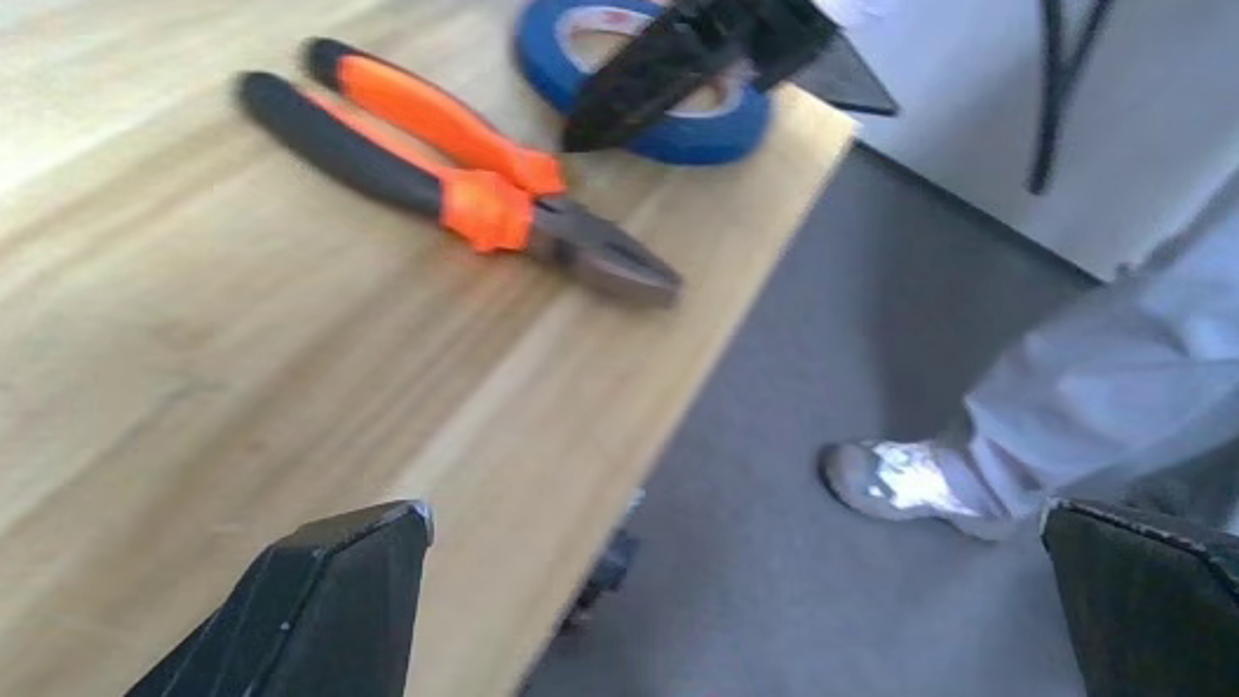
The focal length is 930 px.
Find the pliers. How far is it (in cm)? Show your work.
Position in the image: (505, 200)
Edges: (266, 73), (682, 280)
Apparent size = sqrt((682 - 266)**2 + (280 - 73)**2) = 465 px
Real size ~ 15.1 cm
Distance = focal length * real size / apparent size = 930 * 15.1 / 465 = 30.2 cm
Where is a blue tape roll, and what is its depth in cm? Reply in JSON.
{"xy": [688, 137], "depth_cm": 36.5}
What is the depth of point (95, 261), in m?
0.244
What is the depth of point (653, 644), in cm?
91.5
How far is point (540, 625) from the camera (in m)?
0.225
